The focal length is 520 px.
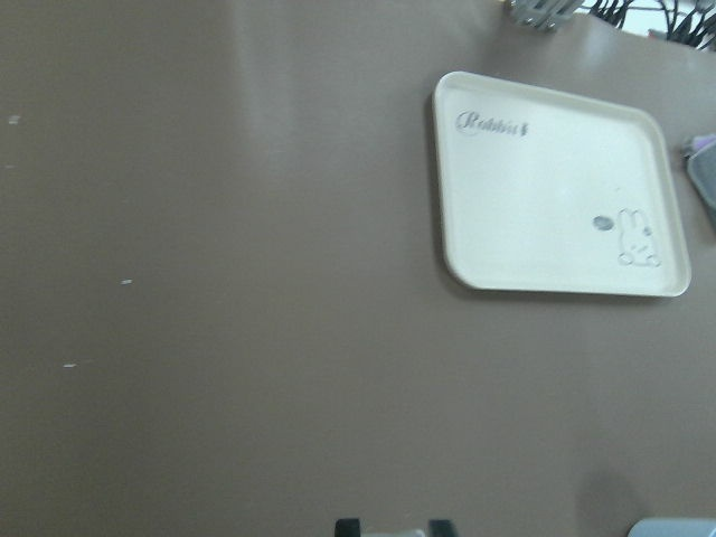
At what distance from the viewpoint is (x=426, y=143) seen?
0.498 metres

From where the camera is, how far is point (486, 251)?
48.7 centimetres

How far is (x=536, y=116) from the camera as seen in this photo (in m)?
0.559

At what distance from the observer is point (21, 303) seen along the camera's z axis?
339mm

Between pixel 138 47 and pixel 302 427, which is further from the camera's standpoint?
pixel 138 47

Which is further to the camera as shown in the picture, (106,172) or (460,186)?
(460,186)

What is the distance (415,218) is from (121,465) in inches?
11.82

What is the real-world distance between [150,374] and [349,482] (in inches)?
6.45

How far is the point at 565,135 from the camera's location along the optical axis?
0.568m

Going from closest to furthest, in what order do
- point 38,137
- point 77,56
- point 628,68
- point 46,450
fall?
1. point 46,450
2. point 38,137
3. point 77,56
4. point 628,68

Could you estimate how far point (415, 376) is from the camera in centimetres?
42.9

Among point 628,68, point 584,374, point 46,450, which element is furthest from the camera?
point 628,68

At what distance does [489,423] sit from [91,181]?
14.45 inches

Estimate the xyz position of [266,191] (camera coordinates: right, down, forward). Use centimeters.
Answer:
(-7.5, -6.5, 42.4)

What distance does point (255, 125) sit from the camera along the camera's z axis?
17.18 inches

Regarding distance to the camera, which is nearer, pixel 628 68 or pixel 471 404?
pixel 471 404

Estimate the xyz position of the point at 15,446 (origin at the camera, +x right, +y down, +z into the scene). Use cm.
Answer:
(-21.1, 10.8, 31.8)

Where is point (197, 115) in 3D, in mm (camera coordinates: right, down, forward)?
(-130, -126, 420)

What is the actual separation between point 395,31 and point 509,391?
36.4cm

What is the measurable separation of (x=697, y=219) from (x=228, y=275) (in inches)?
21.74

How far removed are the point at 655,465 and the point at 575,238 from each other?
231 mm

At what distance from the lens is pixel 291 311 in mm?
405

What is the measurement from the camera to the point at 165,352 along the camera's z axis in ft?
1.193
